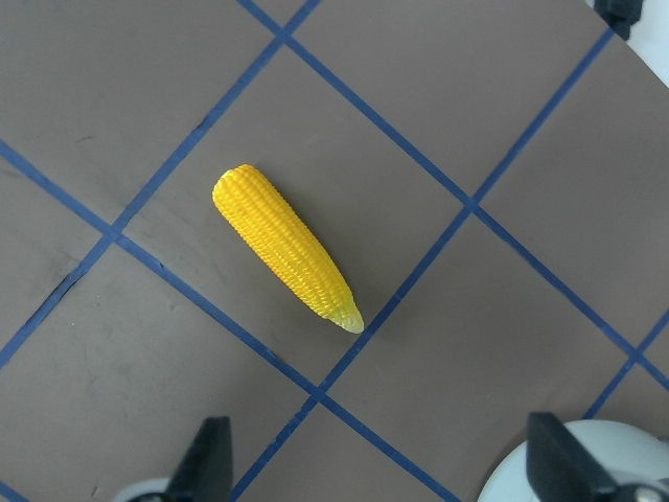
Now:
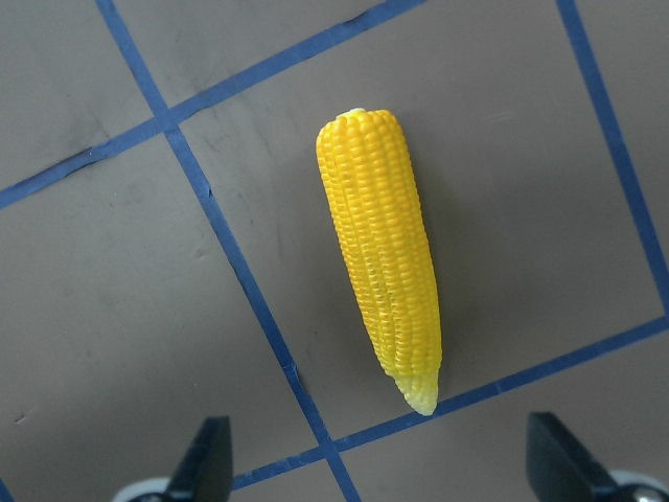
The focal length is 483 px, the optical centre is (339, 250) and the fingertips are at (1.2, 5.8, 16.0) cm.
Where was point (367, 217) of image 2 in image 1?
[262, 226]
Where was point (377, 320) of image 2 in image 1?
[300, 285]
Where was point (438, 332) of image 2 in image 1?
[339, 275]
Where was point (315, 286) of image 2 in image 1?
[254, 290]
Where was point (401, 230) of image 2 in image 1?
[286, 225]
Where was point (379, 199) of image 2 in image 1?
[264, 213]
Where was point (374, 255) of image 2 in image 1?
[278, 246]
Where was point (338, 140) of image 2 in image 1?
[224, 192]
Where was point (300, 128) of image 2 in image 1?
[200, 199]
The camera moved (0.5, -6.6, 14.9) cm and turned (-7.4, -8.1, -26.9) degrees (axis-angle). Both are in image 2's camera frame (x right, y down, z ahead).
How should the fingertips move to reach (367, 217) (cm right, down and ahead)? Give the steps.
Match in image 1: (262, 226)
Lens distortion: small
Without the rotation = (262, 226) rotated by (7.4, 8.1, 26.9) degrees = (362, 149)
Shift in y = 149 - 217 = -68 px
Pixels from centre = 149 - 250 = -101 px
Depth = (focal length × move down - pixels from centre × move ahead) / shift = (483 × (-6.6) - (-101) × 14.9) / (-68) = (-3187.8 - (-1504.9)) / (-68) = -1682.9 / (-68) = 24.7 cm
Right of the camera = (x - centre x) × depth / focal length = (367 - 339) × 24.7 / 483 = 1.4 cm
Down from the camera = (y - centre y) × depth / focal length = (217 - 250) × 24.7 / 483 = -1.7 cm
From the fingertips = (right, down, depth) - fingertips = (1.4, -1.7, 24.7) - (1.2, 5.8, 16.0) = (0.2, -7.5, 8.7) cm
Would closing now pinch that exact spot? no
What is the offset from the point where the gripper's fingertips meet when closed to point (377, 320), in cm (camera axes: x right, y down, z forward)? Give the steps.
Match in image 1: (300, 285)
Lens distortion: small
Without the rotation = (300, 285) rotated by (7.4, 8.1, 26.9) degrees = (369, 219)
Shift in y = 219 - 320 = -101 px
Pixels from centre = 219 - 250 = -31 px
Depth = (focal length × move down - pixels from centre × move ahead) / shift = (483 × (-6.6) - (-31) × 14.9) / (-101) = (-3187.8 - (-461.9)) / (-101) = -2725.9 / (-101) = 27.0 cm
Right of the camera = (x - centre x) × depth / focal length = (377 - 339) × 27.0 / 483 = 2.1 cm
Down from the camera = (y - centre y) × depth / focal length = (320 - 250) × 27.0 / 483 = 3.9 cm
From the fingertips = (right, down, depth) - fingertips = (2.1, 3.9, 27.0) - (1.2, 5.8, 16.0) = (0.9, -1.9, 11.0) cm
Would closing now pinch that exact spot? no
